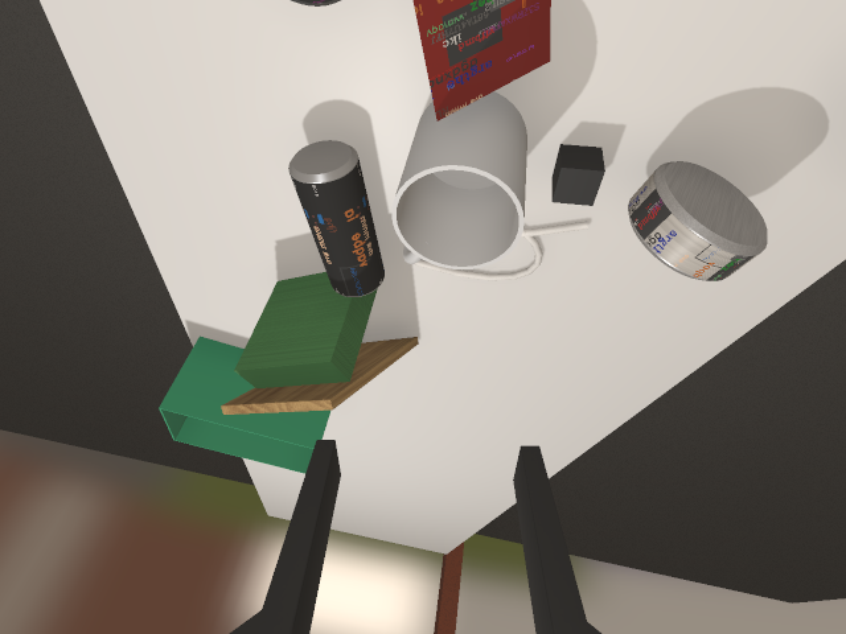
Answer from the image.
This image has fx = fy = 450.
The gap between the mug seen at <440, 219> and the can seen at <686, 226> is 7.5cm.
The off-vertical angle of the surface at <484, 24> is 48°.
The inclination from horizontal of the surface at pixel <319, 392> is 52°.
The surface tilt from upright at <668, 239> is 50°.
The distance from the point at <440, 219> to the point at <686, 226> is 16.1cm.
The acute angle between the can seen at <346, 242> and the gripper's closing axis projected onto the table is 84°.
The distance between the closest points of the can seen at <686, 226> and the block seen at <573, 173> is 2.3cm.
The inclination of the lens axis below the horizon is 37°.
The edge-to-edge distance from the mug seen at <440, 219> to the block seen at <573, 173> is 2.3cm.
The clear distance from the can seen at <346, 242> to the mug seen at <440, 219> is 3.5cm.
